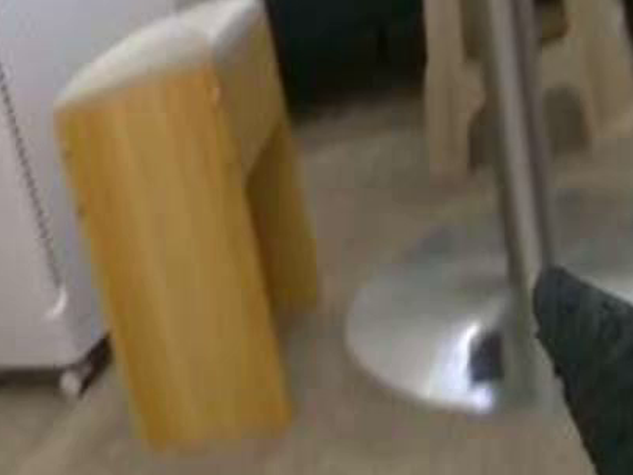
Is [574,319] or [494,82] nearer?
[574,319]

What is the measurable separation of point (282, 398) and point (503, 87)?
0.423 m

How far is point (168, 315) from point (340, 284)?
1.381 feet

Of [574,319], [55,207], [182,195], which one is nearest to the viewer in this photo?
[574,319]

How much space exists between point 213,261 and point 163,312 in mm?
100

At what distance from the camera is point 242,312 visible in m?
1.005

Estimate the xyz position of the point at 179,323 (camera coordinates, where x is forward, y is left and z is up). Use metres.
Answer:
(1.026, 0.192, -0.088)

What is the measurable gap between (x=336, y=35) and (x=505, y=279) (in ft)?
4.027

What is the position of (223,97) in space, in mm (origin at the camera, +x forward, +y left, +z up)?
(953, 121, 132)

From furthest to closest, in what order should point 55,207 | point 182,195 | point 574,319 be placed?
1. point 55,207
2. point 182,195
3. point 574,319

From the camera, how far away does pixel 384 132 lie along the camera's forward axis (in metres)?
2.050

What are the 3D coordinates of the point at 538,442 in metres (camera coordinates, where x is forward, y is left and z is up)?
(0.891, -0.239, -0.172)

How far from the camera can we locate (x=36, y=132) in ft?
3.983

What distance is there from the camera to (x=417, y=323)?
115.3 cm

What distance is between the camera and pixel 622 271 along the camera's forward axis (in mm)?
1110

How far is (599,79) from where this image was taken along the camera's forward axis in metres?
1.565

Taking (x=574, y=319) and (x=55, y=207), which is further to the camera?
(x=55, y=207)

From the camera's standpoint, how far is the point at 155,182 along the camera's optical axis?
0.978 m

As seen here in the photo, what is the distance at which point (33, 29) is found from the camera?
1.217m

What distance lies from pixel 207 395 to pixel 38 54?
21.25 inches

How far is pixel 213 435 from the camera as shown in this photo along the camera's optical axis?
106.2cm

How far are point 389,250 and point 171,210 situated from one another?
0.562 metres
